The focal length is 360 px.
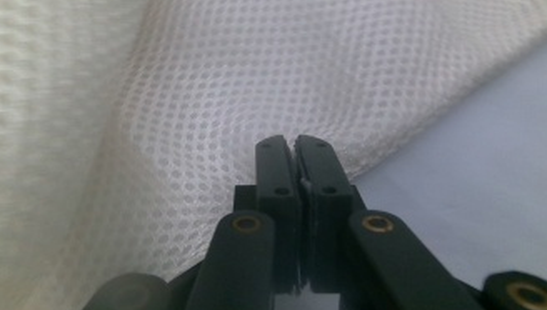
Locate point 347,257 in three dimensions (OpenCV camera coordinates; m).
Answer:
(0.015, 0.020, 0.073)

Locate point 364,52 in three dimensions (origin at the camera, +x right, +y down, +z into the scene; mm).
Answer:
(36, -41, 144)

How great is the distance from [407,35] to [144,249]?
0.13 meters

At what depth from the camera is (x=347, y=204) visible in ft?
0.25

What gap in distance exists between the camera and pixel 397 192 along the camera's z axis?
135mm

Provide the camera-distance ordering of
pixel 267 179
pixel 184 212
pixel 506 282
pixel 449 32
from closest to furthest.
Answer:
pixel 506 282
pixel 267 179
pixel 184 212
pixel 449 32

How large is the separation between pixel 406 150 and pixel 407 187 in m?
0.01

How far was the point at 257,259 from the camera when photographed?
2.50 inches

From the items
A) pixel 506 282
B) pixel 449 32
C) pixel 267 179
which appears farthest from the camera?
pixel 449 32

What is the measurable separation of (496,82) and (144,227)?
157mm

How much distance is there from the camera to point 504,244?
0.411ft

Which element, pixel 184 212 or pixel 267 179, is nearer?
pixel 267 179

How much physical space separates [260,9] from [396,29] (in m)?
0.06

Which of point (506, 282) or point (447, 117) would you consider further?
point (447, 117)

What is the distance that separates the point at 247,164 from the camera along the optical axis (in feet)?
0.41

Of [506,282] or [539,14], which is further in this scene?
[539,14]

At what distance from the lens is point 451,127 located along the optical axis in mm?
147

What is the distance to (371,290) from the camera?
62mm

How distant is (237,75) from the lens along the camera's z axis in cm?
14.3

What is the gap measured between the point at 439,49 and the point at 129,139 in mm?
131

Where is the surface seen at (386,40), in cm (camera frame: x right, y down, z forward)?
(4.5, -4.6, 14.6)

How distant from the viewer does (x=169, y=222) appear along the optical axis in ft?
0.39

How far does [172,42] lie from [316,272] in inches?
4.55
